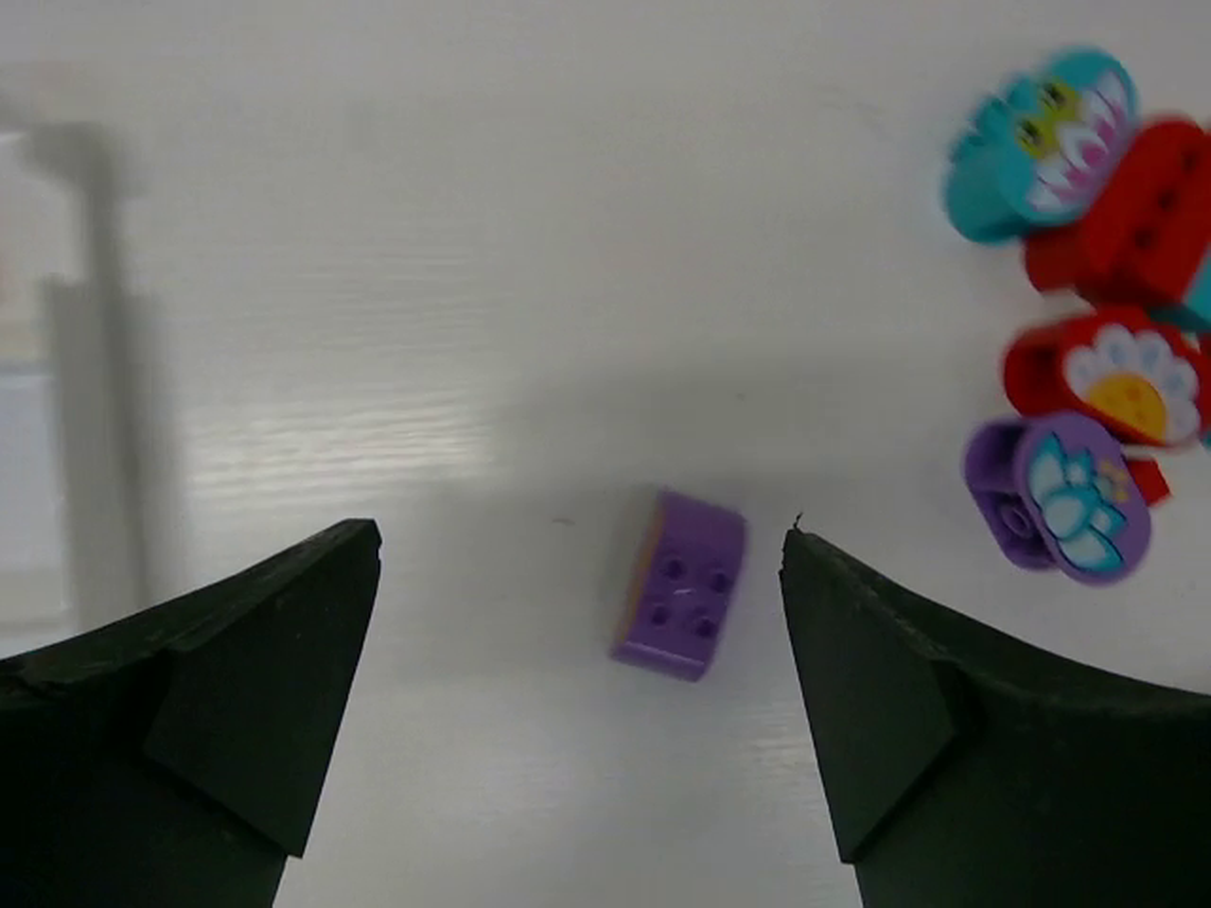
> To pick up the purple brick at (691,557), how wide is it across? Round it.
3cm.
